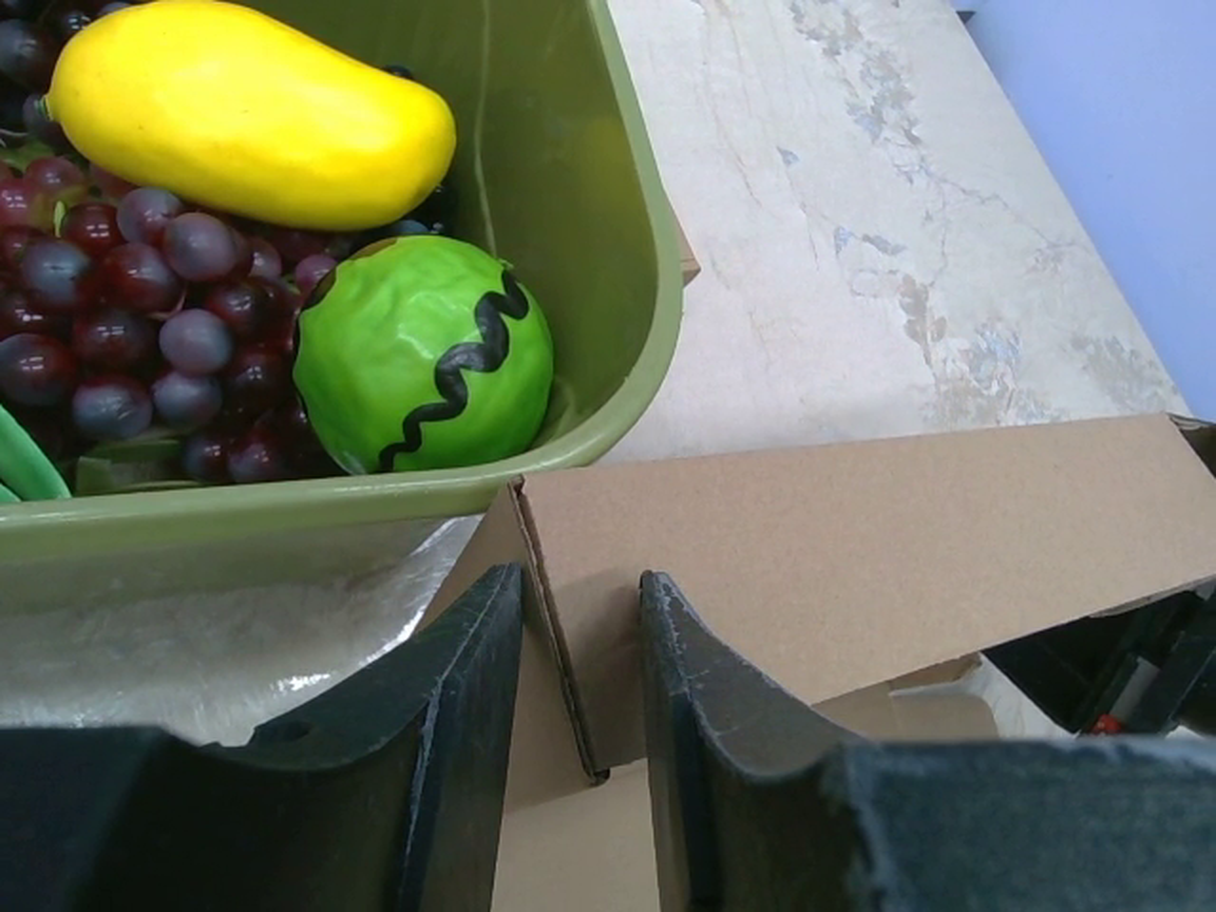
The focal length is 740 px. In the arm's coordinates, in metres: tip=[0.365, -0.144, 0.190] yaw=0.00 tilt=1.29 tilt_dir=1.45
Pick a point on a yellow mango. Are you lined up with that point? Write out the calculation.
Yellow mango: pixel (200, 99)
Where the gripper would land if lowered straight down: (579, 584)
Error right in the image ~ -0.103 m
Error up in the image ~ 0.151 m
Image right, in the arm's axes = (cos(yaw), sin(yaw)) = (cos(0.00), sin(0.00)) = (1.000, 0.000)
Image up, in the arm's axes = (-sin(yaw), cos(yaw)) = (0.000, 1.000)
Move = error right * image right + error up * image up = -0.103 * (1.000, 0.000) + 0.151 * (0.000, 1.000) = (-0.103, 0.151) m
Goal = tip + move = (0.365, -0.144) + (-0.103, 0.151) = (0.262, 0.007) m
Length of the move = sqrt((-0.103)**2 + 0.151**2) = 0.183 m
Lined up (within 0.02 m)? 0.183 >= 0.02, so no
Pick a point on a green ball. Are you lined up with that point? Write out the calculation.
Green ball: pixel (424, 360)
Where the gripper would land if lowered straight down: (579, 584)
Error right in the image ~ -0.029 m
Error up in the image ~ 0.071 m
Image right, in the arm's axes = (cos(yaw), sin(yaw)) = (cos(0.00), sin(0.00)) = (1.000, 0.000)
Image up, in the arm's axes = (-sin(yaw), cos(yaw)) = (0.000, 1.000)
Move = error right * image right + error up * image up = -0.029 * (1.000, 0.000) + 0.071 * (0.000, 1.000) = (-0.029, 0.071) m
Goal = tip + move = (0.365, -0.144) + (-0.029, 0.071) = (0.336, -0.073) m
Length of the move = sqrt((-0.029)**2 + 0.071**2) = 0.077 m
Lined up (within 0.02 m)? 0.077 >= 0.02, so no
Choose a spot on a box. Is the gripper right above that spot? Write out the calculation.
Box: pixel (855, 565)
Where the gripper would land if lowered straight down: (579, 584)
Error right in the image ~ 0.066 m
Error up in the image ~ 0.009 m
Image right, in the arm's axes = (cos(yaw), sin(yaw)) = (cos(0.00), sin(0.00)) = (1.000, 0.000)
Image up, in the arm's axes = (-sin(yaw), cos(yaw)) = (0.000, 1.000)
Move = error right * image right + error up * image up = 0.066 * (1.000, 0.000) + 0.009 * (0.000, 1.000) = (0.066, 0.009) m
Goal = tip + move = (0.365, -0.144) + (0.066, 0.009) = (0.431, -0.135) m
Length of the move = sqrt(0.066**2 + 0.009**2) = 0.067 m
Lined up (within 0.02 m)? 0.067 >= 0.02, so no
